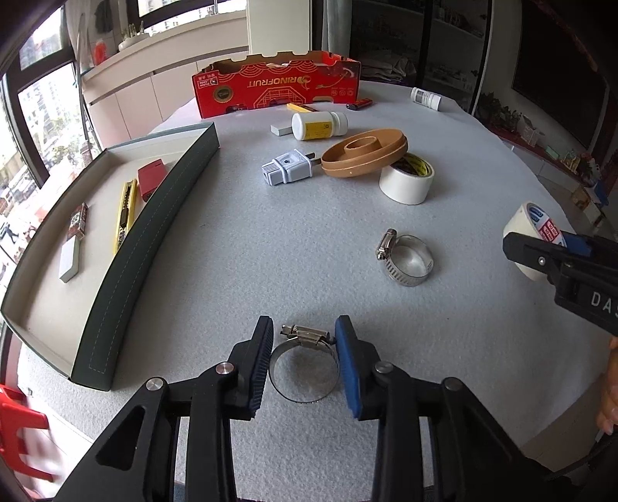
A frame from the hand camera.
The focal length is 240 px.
> From this vantage point, how far off is the red lighter seen at 151,180? No need to be exact.
Its depth is about 8 in.
> Is the spot at 321,109 more than 30 in from where the picture was taken?
No.
> Give the depth of the red cardboard box seen at 276,87 relative to the camera. No need to be exact.
It's 13 in away.
> What's the depth to the green tray seen at 127,247? No need to be exact.
Its depth is about 5 in.
